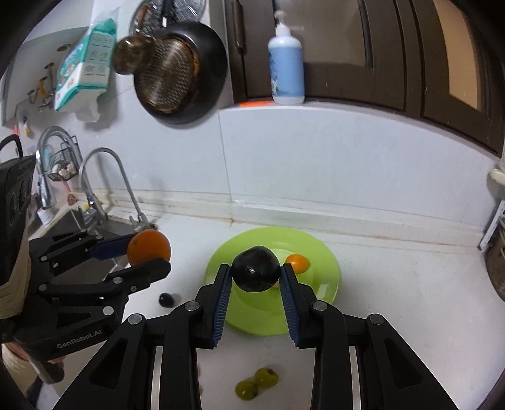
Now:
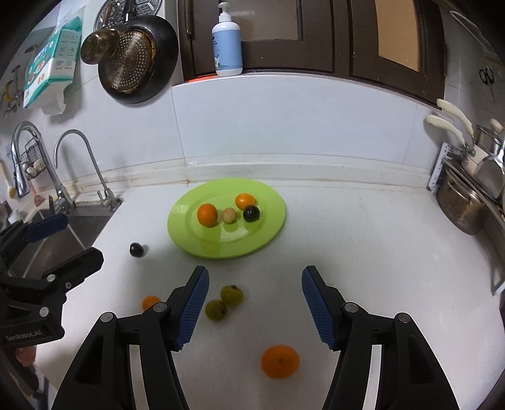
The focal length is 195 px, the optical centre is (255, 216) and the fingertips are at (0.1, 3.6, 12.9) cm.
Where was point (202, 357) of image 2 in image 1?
out of view
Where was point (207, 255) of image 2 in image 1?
[246, 328]
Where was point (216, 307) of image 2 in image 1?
[248, 388]
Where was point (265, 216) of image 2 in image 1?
[317, 284]
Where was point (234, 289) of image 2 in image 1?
[271, 373]
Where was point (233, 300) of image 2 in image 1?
[267, 383]
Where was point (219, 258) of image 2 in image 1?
[259, 334]
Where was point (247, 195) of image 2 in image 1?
[300, 257]
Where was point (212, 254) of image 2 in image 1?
[252, 327]
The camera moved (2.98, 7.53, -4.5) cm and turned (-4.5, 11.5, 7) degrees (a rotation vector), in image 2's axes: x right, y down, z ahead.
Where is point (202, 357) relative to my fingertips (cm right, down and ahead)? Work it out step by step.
In image 1: out of view, so can't triangulate
Depth by eye ~ 18.2 cm
Right of the camera ~ -6.2 cm
Down from the camera ~ 16.8 cm
From the fingertips = (right, down, depth) - fingertips = (-6.2, 16.8, 18.2) - (0.1, 3.6, 12.9) = (-6.3, 13.2, 5.3) cm
Between the fingers? no
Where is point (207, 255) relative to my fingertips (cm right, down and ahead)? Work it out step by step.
In image 1: (246, 328)
Lens distortion: too large to triangulate
Depth by eye ~ 28.0 cm
Right of the camera ~ -7.1 cm
Down from the camera ~ 5.7 cm
From the fingertips = (right, down, depth) - fingertips = (-7.1, 5.7, 28.0) - (0.1, 3.6, 12.9) = (-7.2, 2.1, 15.1) cm
Between the fingers? no
